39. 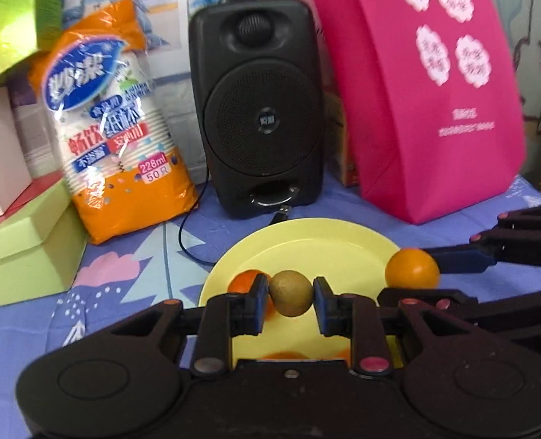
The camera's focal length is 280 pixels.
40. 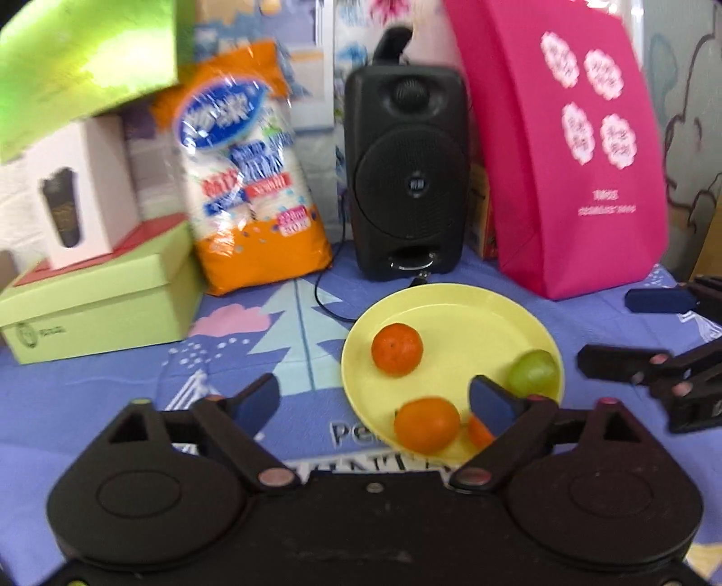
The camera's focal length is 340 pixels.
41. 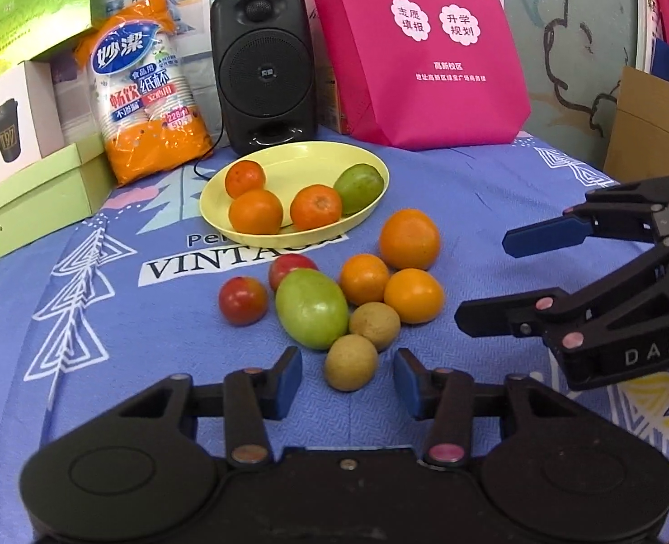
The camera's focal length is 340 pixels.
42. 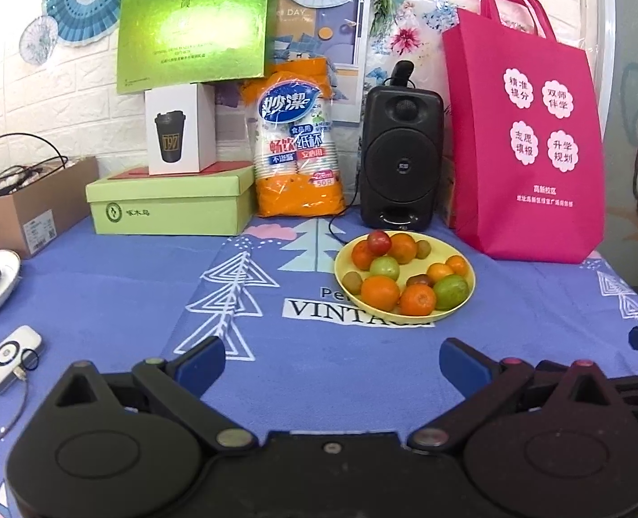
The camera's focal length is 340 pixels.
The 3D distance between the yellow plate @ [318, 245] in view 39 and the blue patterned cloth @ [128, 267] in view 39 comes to 20 cm.
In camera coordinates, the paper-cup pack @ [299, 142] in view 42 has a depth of 53 cm.
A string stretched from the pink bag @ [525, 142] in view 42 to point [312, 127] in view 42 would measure 36 cm.
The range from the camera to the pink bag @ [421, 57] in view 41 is 37 cm.
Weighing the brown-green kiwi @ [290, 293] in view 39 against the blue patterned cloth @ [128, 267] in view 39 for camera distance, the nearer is the brown-green kiwi.
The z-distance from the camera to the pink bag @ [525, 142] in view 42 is 44 cm.
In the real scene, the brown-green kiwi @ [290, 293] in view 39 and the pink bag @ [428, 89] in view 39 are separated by 26 cm, point to point.
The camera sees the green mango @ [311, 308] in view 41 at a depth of 17 cm.
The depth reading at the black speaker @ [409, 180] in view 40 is 31 cm.
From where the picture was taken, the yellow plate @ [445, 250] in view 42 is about 47 cm away.
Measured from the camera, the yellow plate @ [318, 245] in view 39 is 27 cm away.
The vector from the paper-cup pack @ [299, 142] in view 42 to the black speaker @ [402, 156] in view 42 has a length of 17 cm.
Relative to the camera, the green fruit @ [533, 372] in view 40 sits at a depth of 23 cm.
